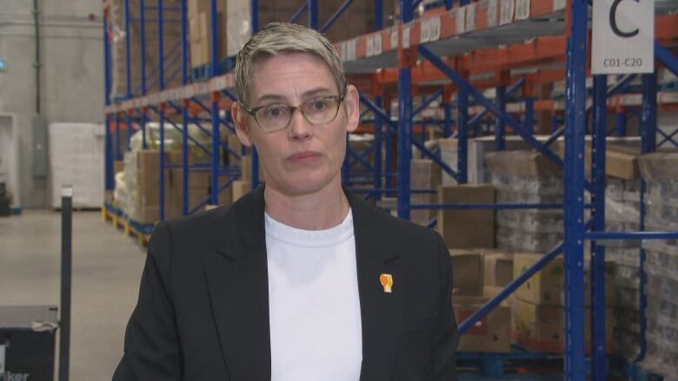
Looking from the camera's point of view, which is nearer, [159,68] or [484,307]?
[484,307]

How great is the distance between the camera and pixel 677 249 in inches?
199

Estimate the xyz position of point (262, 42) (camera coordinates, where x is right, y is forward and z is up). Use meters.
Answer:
(-0.14, 1.85, 0.27)

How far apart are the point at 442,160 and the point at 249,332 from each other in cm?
664

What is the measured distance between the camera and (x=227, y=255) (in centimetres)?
190

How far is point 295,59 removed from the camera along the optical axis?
1.83m

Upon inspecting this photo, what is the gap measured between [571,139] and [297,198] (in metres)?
2.16

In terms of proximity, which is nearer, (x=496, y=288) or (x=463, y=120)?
(x=496, y=288)

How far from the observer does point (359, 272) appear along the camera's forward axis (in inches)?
74.9

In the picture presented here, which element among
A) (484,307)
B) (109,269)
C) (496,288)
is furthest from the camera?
(109,269)

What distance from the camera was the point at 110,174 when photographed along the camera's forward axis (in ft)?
61.9

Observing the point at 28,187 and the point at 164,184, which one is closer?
the point at 164,184

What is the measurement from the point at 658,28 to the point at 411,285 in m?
3.31

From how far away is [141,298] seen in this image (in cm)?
191

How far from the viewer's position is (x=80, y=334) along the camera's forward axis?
8086 millimetres

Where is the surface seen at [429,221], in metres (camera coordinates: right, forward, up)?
(0.66, 7.50, -0.23)

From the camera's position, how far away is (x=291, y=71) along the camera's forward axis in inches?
71.9

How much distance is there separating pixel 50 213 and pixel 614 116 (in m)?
11.0

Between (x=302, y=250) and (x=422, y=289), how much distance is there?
0.24 metres

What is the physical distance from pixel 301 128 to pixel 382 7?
20.6ft

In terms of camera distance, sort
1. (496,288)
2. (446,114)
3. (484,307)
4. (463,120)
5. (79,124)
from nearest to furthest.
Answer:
(484,307), (496,288), (463,120), (446,114), (79,124)

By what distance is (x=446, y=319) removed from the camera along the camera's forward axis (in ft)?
6.55

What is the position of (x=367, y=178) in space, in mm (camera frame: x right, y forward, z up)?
(340, 12367, 147)
